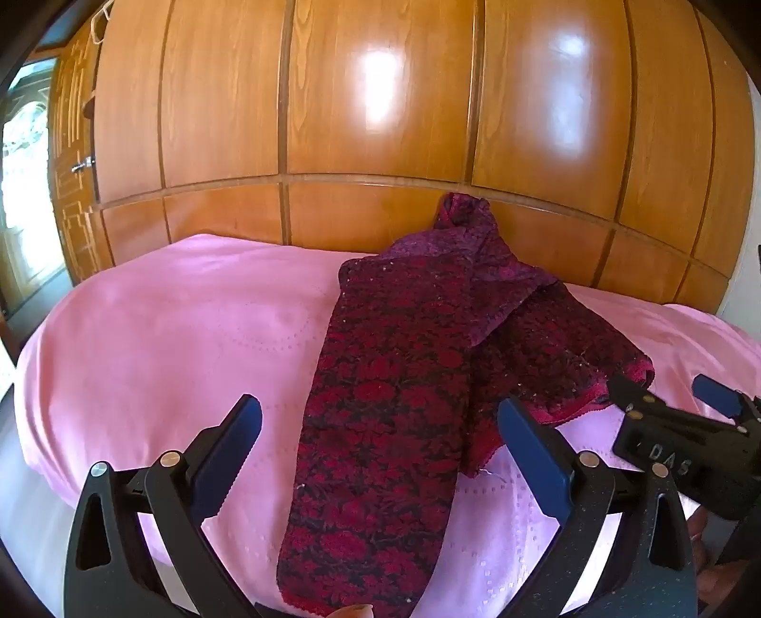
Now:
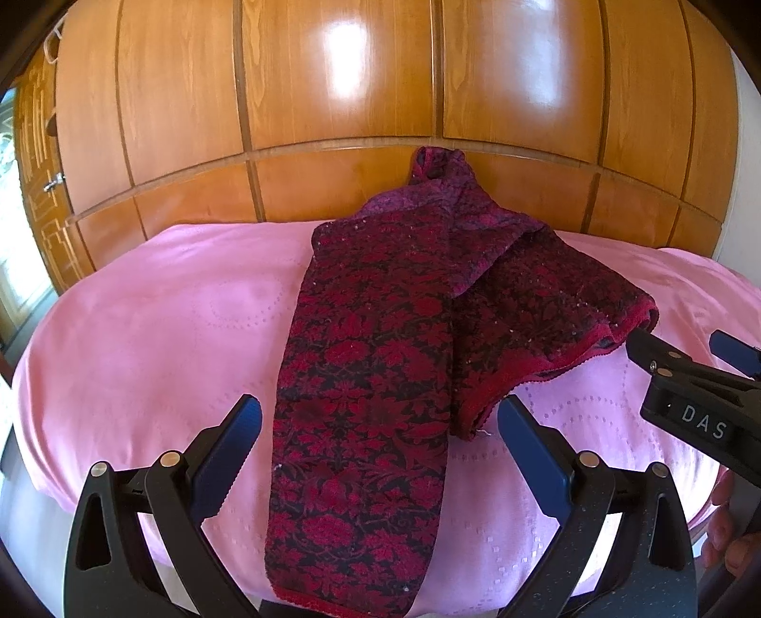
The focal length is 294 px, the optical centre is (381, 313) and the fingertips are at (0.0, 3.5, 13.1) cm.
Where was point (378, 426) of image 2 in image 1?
[398, 459]
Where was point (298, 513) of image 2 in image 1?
[318, 528]
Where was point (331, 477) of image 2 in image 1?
[352, 500]
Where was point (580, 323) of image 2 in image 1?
[580, 381]
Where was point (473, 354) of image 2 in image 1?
[485, 403]
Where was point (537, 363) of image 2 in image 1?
[539, 415]
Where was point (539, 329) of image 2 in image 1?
[543, 383]
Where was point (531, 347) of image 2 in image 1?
[535, 400]
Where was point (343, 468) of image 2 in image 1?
[363, 492]
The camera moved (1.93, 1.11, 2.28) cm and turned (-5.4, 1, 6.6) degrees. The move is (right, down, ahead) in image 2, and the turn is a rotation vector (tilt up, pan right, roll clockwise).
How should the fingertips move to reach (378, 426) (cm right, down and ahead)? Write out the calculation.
Match in image 1: (398, 459)
Lens distortion: too large to triangulate
Estimated depth: about 16.4 cm
Right of the camera: about -0.2 cm
Down from the camera: about 6.6 cm
Offset = (right, down, depth) - fingertips = (-0.2, 6.6, 16.4) - (0.0, 3.5, 13.1) = (-0.2, 3.1, 3.3) cm
Between the fingers? no
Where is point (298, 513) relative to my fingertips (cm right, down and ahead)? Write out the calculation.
Match in image 1: (318, 528)
Lens distortion: too large to triangulate
Estimated depth: about 13.7 cm
Right of the camera: about -4.8 cm
Down from the camera: about 11.6 cm
Offset = (right, down, depth) - fingertips = (-4.8, 11.6, 13.7) - (0.0, 3.5, 13.1) = (-4.8, 8.1, 0.6) cm
Between the fingers? no
